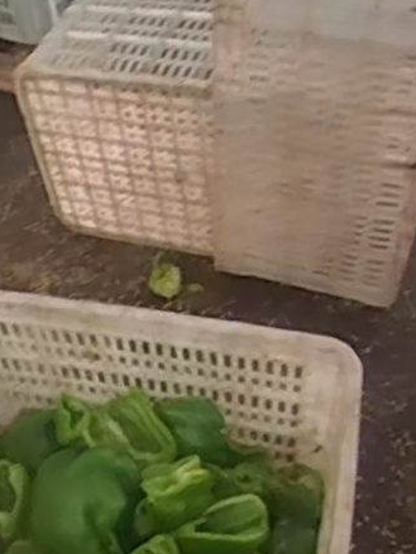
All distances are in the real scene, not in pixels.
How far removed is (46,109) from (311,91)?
0.411 meters

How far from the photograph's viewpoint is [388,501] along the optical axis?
1039mm

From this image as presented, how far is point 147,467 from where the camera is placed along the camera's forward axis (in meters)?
0.925

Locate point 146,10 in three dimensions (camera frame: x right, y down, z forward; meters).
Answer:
(-0.098, -0.419, 1.250)

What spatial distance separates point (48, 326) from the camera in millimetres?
926

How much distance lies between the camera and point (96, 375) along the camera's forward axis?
3.240 ft

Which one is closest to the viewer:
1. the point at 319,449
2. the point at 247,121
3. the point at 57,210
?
the point at 319,449

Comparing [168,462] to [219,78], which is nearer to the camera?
[168,462]

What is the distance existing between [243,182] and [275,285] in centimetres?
19.1

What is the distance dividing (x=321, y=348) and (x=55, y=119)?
59.9 cm

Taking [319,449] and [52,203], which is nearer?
[319,449]

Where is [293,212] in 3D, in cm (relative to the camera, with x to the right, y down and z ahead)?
(12.7, -9.6, 118.9)

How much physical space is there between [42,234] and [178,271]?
0.263m

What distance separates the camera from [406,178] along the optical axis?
3.544 feet

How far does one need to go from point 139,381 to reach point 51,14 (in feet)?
2.798

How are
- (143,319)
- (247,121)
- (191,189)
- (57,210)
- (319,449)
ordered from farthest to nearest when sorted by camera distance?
1. (57,210)
2. (191,189)
3. (247,121)
4. (319,449)
5. (143,319)

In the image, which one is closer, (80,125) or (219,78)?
(219,78)

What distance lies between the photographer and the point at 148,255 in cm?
135.5

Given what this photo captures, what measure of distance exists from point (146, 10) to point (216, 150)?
0.911 feet

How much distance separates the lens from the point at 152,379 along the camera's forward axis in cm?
97.3

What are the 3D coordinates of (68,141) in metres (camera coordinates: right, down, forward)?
(-0.219, -0.212, 1.241)

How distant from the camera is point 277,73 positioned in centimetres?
104.2

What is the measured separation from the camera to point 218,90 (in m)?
1.074
